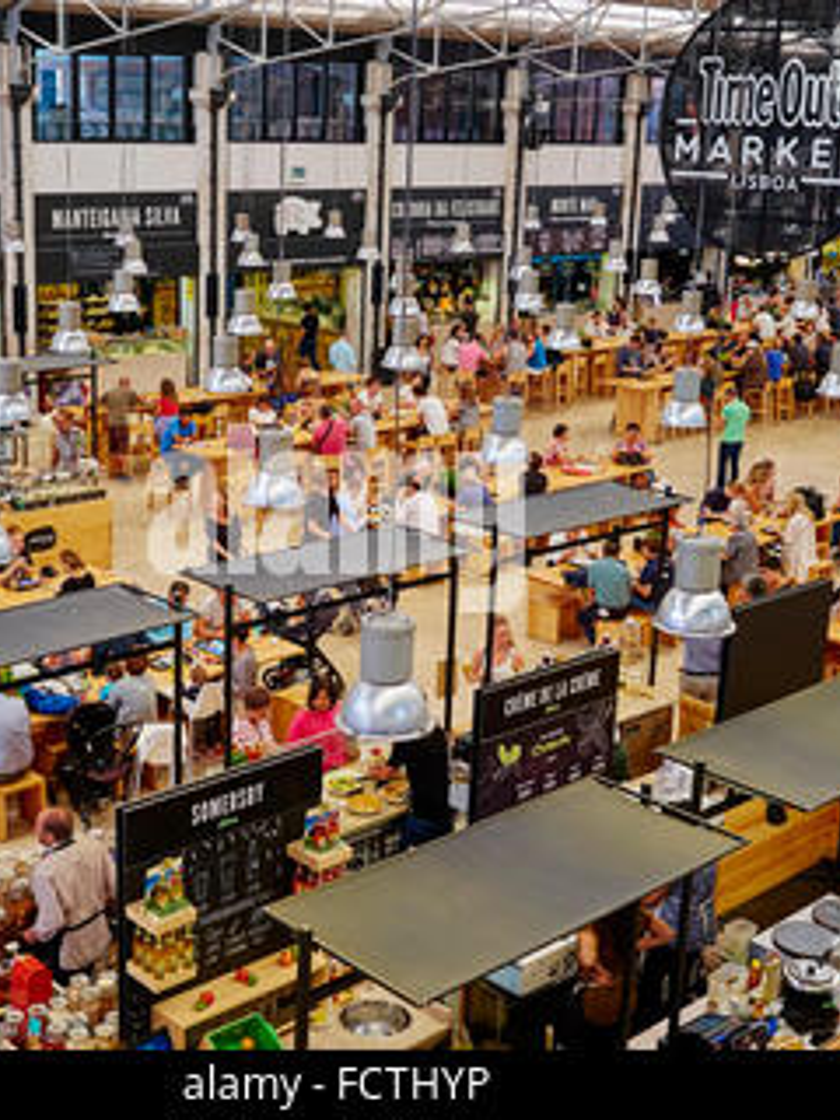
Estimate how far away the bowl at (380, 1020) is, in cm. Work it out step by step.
Edges: (339, 1017), (412, 1020)
Real size ≈ 32.2 cm
Apparent size = √((412 − 339)² + (1020 − 1017)²) = 73 px
Focal length ≈ 1510 px
Distance = focal length × real size / apparent size = 1510 × 32.2 / 73 = 666.1 cm
